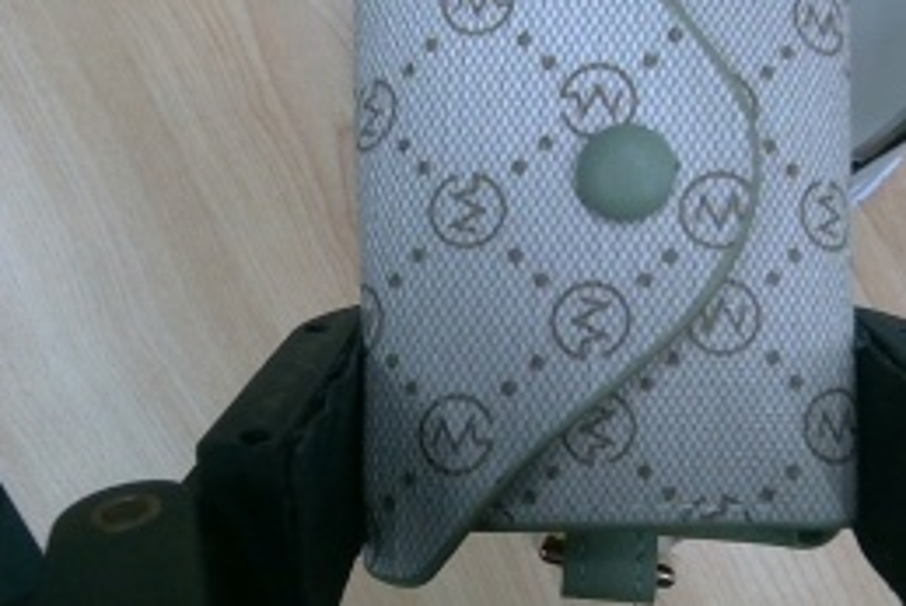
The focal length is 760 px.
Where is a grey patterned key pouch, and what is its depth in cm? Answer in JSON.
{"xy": [606, 71], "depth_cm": 7.3}
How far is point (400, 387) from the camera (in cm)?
7.7
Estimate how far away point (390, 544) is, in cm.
7.9
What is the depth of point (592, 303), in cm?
7.4
